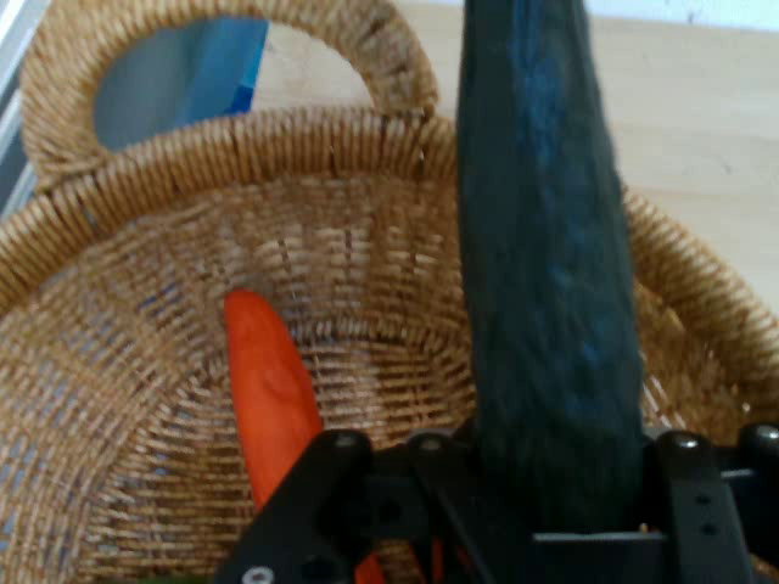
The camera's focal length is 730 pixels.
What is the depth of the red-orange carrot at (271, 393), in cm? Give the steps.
Physical size ~ 2.4 cm
Edge pixels: (234, 402), (310, 384)
Size in the image = sqrt((310 - 234)**2 + (402 - 384)**2) = 78 px
Distance from the camera = focal length * physical size / size in the image = 730 * 2.4 / 78 = 22.5 cm
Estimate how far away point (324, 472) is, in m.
0.129
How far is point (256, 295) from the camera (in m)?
0.250
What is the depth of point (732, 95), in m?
0.286
